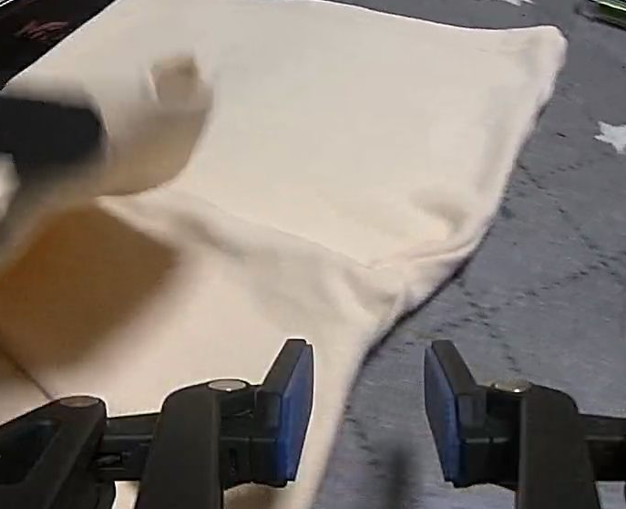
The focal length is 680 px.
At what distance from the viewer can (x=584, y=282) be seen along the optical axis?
9.19 inches

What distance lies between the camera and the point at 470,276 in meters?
0.240

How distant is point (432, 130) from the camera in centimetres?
29.1

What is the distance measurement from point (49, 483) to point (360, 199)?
8.10 inches

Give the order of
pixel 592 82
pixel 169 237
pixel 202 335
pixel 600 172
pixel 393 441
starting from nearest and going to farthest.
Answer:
pixel 393 441 < pixel 202 335 < pixel 169 237 < pixel 600 172 < pixel 592 82

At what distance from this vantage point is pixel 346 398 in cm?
20.8

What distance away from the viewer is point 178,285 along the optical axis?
0.236m

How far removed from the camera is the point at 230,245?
24.4 centimetres

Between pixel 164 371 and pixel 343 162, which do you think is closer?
pixel 164 371

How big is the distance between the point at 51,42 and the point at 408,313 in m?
0.314

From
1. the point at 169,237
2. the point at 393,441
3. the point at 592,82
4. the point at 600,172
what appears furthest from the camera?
the point at 592,82

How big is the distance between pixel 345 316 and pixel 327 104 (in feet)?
0.448

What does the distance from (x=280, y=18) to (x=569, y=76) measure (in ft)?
0.563

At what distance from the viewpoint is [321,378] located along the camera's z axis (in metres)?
0.201

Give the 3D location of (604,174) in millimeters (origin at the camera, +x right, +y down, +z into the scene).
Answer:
(127, -33, 274)

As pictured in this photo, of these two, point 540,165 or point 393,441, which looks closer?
point 393,441

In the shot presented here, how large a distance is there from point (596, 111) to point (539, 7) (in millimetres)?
119

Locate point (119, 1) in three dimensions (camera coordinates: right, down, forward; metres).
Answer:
(-0.131, -0.164, 0.413)

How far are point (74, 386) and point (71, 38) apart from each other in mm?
258

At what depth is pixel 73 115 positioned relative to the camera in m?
0.138

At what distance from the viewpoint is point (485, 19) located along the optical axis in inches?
15.00

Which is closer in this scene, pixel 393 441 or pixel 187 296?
pixel 393 441

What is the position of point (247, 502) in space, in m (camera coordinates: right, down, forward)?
(-0.019, 0.070, 0.182)
